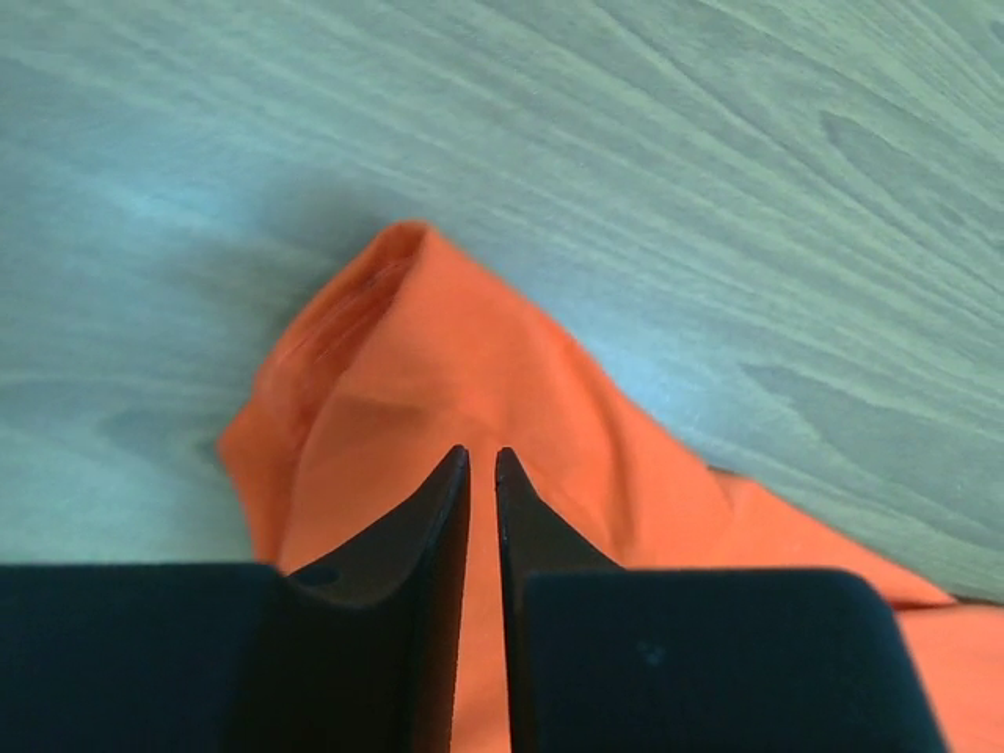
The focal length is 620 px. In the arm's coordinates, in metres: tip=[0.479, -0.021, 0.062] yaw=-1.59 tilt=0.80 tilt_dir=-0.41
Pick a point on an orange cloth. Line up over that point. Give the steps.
Orange cloth: pixel (416, 356)
Where the gripper would land: (449, 437)
Gap right in the image ≈ -0.008 m
Gap up in the image ≈ 0.023 m
Image right, in the arm's axes = (cos(yaw), sin(yaw)) = (cos(-1.59), sin(-1.59)) = (-0.019, -1.000)
Image up, in the arm's axes = (-sin(yaw), cos(yaw)) = (1.000, -0.019)
Move = gap right · image right + gap up · image up = -0.008 · (-0.019, -1.000) + 0.023 · (1.000, -0.019) = (0.023, 0.008) m
Goal = tip + move = (0.479, -0.021) + (0.023, 0.008) = (0.502, -0.013) m
Length of the move = √(0.023² + 0.008²) = 0.024 m
Already lined up (within 0.02 m)? 0.024 ≥ 0.02, so no
